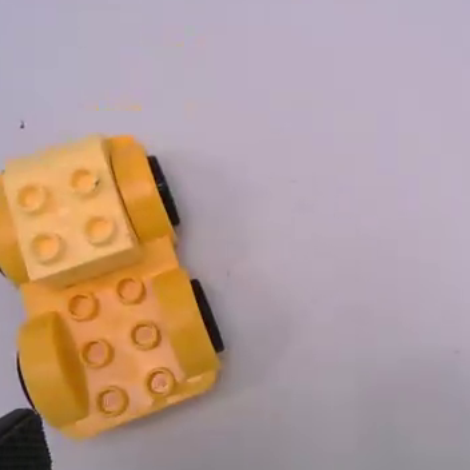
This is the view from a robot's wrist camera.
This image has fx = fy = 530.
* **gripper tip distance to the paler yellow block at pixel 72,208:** 10.3 centimeters.
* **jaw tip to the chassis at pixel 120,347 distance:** 9.2 centimeters.
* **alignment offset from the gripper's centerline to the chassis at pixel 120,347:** 5.6 centimeters left / 3.0 centimeters down.
